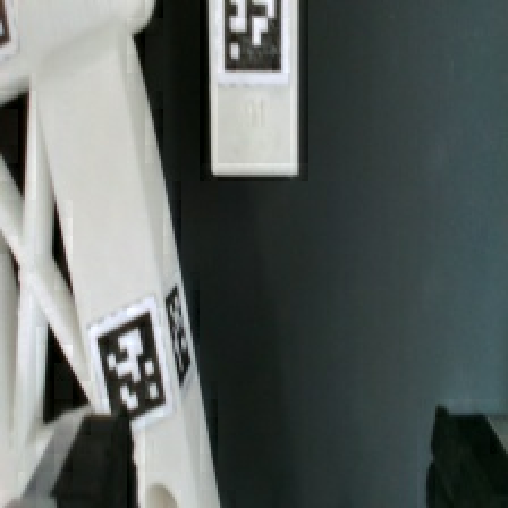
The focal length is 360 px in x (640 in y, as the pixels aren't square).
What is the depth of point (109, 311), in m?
0.131
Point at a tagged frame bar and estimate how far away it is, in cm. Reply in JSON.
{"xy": [103, 273], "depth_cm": 13.0}
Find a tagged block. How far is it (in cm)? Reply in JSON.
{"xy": [255, 91], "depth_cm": 12.6}
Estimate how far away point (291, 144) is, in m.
0.127
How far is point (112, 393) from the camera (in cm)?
13.2
